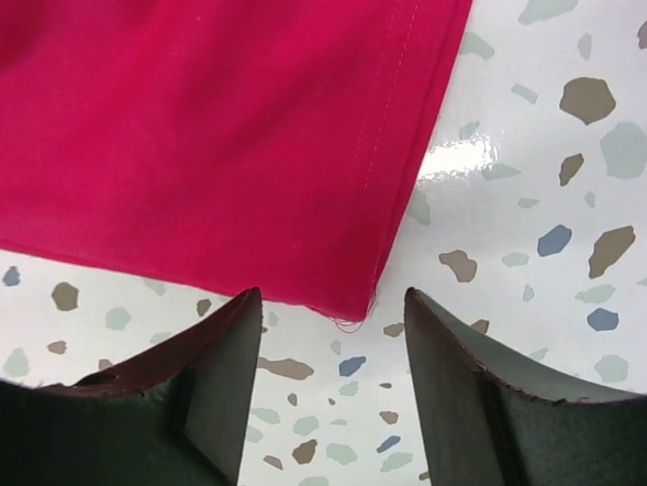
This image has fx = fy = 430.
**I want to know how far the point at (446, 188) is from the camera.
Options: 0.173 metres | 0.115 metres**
0.173 metres

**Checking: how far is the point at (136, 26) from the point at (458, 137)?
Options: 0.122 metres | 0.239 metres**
0.122 metres

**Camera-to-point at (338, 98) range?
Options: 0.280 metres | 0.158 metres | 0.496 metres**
0.158 metres

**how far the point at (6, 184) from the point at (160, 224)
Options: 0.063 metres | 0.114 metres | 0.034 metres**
0.063 metres

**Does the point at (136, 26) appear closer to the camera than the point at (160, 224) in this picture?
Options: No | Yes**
Yes

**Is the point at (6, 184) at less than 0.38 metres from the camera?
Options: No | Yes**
Yes

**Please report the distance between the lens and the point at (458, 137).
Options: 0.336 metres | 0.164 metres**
0.164 metres

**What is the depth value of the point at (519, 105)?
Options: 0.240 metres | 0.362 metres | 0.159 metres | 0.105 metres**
0.159 metres

